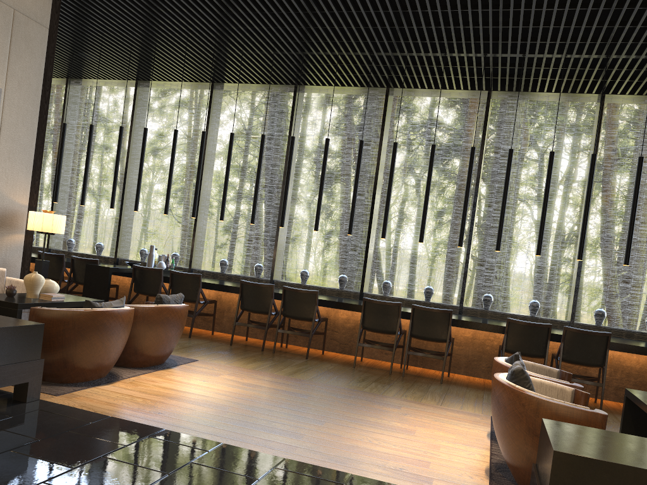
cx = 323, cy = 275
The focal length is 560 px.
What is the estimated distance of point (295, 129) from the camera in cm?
901

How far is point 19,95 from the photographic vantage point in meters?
6.04

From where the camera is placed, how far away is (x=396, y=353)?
23.6ft

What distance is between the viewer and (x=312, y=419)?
4126mm

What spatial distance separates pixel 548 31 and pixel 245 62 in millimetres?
4143

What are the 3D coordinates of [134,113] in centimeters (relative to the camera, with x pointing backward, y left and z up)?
(-985, 332, 286)

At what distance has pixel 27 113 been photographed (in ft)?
20.2

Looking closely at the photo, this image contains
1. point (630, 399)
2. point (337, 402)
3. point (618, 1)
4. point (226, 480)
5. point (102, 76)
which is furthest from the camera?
point (102, 76)

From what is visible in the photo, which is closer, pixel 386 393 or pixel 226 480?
pixel 226 480

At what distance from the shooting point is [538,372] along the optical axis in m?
4.47

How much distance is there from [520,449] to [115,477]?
2155 millimetres

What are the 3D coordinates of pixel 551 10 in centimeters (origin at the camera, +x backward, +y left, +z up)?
(-602, -245, 285)

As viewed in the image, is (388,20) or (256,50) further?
(256,50)

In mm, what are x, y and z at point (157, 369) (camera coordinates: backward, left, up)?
(-5112, 1522, -855)

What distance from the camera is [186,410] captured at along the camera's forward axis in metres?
3.96

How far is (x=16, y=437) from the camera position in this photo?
303cm

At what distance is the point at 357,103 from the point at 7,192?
5.08m

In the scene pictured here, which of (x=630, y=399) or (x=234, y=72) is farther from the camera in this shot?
(x=234, y=72)

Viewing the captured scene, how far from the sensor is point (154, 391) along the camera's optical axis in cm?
433

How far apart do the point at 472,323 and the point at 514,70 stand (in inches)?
147

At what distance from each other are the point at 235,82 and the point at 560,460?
837cm

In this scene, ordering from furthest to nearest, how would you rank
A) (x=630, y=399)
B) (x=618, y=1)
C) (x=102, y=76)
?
(x=102, y=76), (x=618, y=1), (x=630, y=399)

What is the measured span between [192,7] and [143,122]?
394cm
